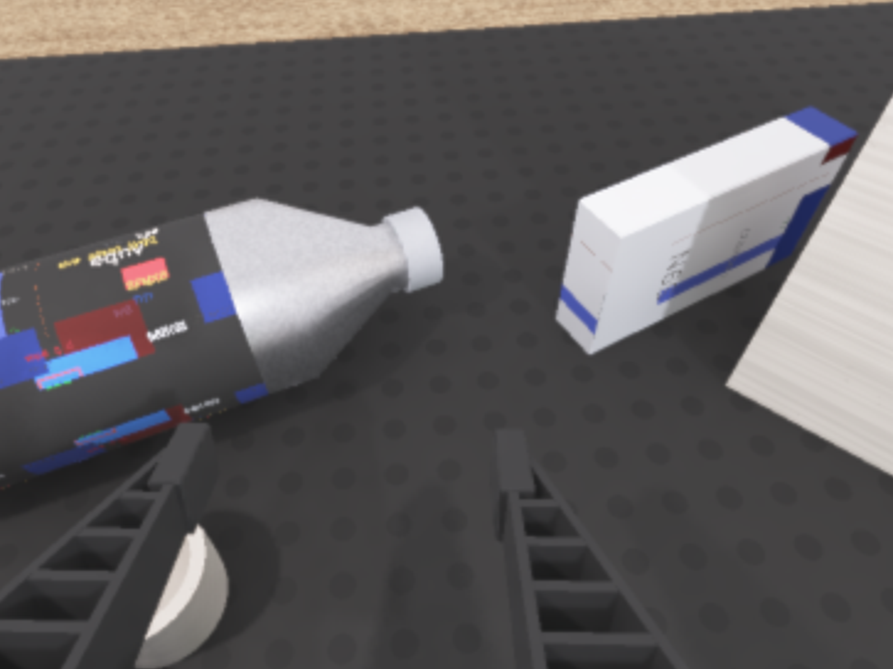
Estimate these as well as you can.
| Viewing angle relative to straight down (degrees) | 40 |
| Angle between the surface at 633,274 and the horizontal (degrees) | 90 |
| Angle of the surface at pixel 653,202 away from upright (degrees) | 89 |
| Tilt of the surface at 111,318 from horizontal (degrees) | 33 |
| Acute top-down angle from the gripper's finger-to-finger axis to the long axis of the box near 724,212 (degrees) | 30 |
